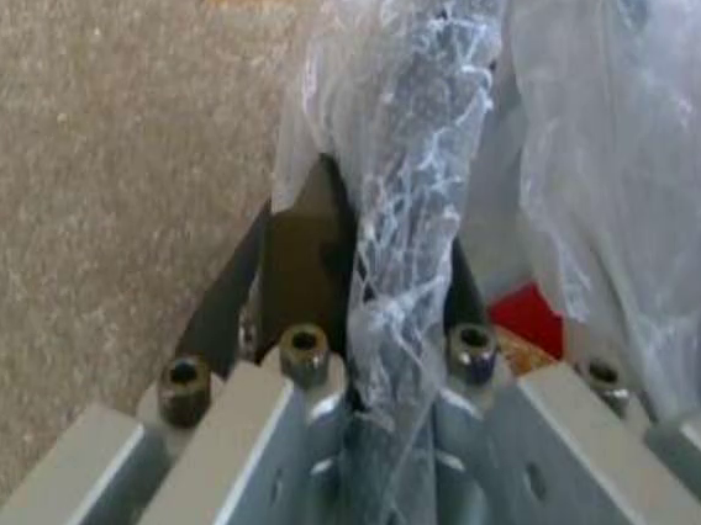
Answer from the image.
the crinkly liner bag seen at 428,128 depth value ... 10 cm.
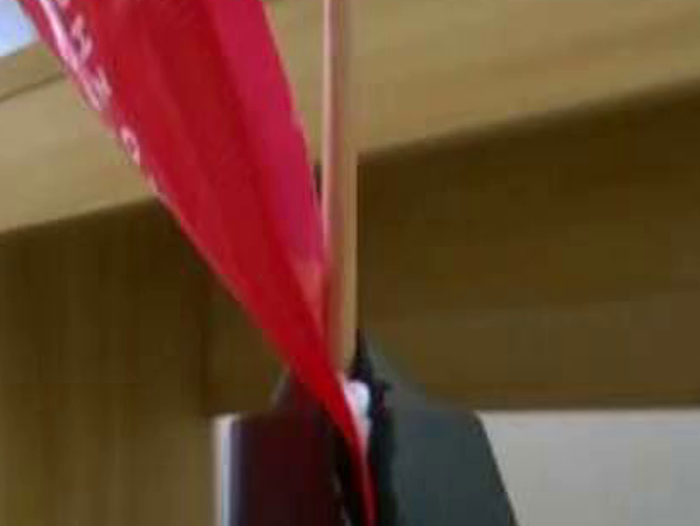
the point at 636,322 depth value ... 66 cm.
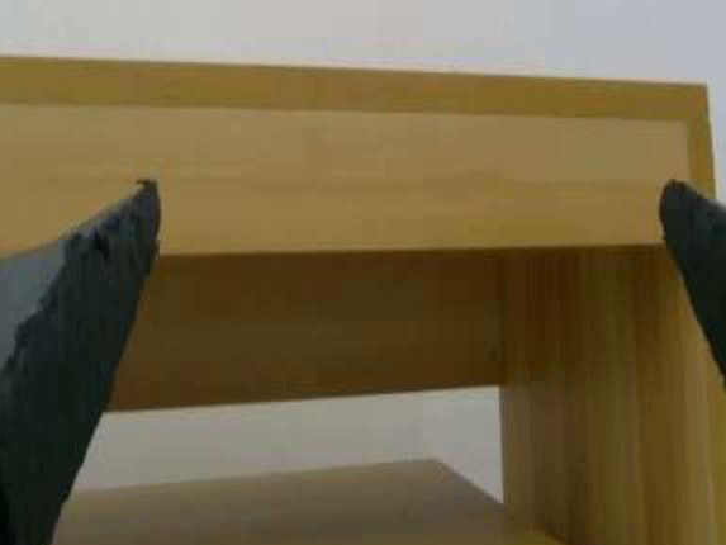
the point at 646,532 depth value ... 55 cm.
